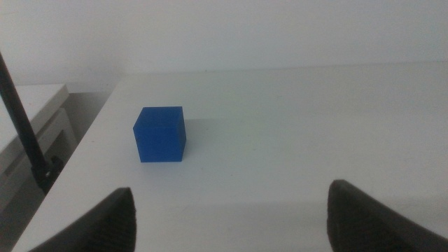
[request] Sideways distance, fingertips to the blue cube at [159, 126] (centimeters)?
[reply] left by 7.8
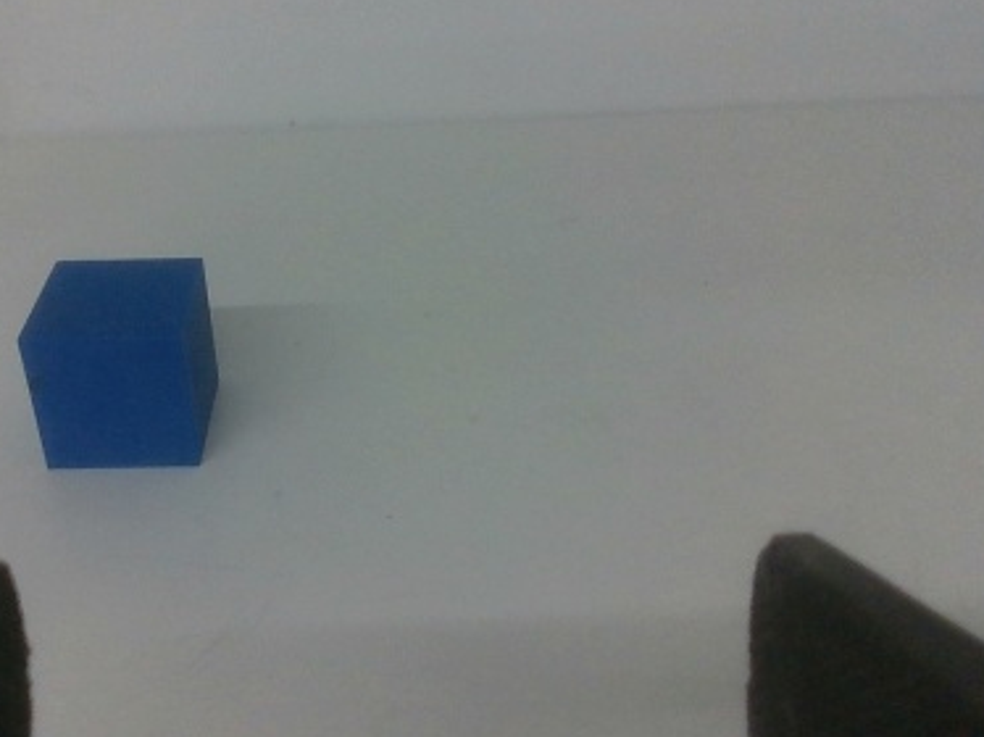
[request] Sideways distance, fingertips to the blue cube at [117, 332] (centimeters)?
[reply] left by 7.8
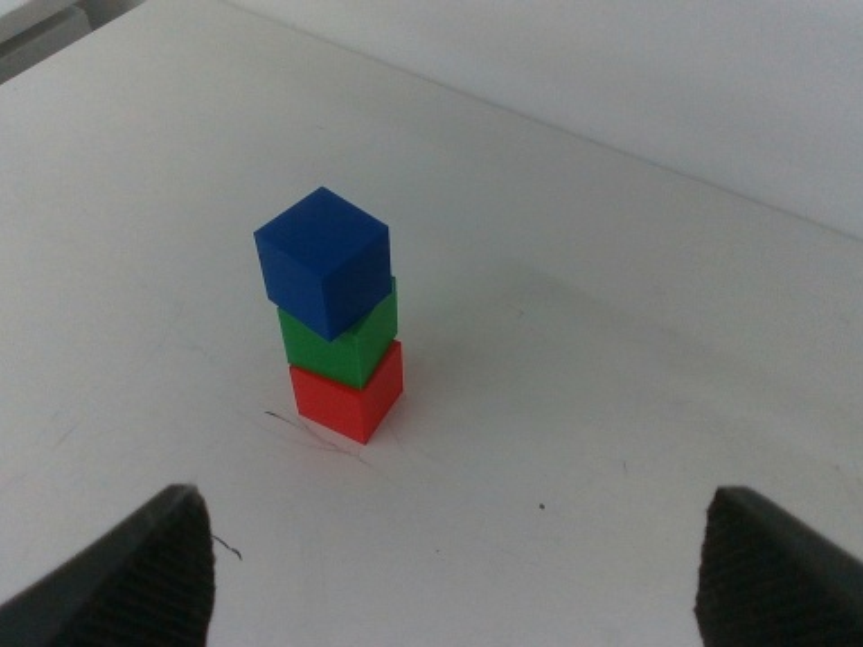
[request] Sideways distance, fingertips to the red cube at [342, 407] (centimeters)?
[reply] left by 5.4
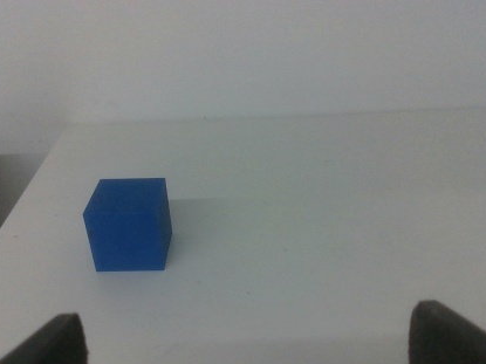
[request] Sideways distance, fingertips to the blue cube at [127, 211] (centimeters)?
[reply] left by 7.8
